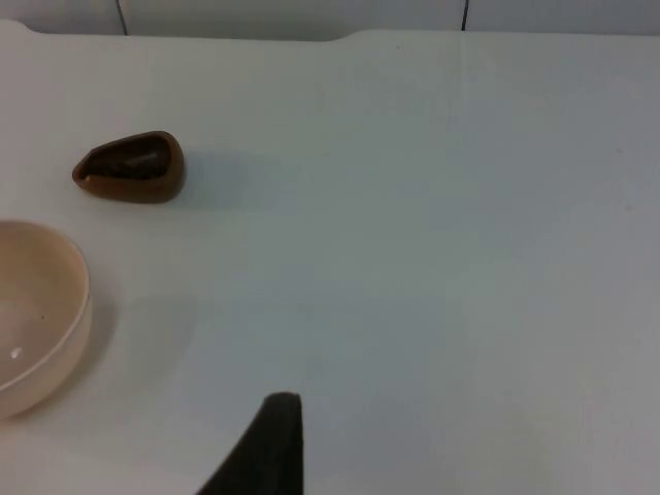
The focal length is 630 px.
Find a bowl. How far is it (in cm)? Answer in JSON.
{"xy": [44, 273], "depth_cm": 45.9}
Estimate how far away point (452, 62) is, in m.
0.68
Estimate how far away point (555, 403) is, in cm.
41.3
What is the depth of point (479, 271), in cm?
48.8
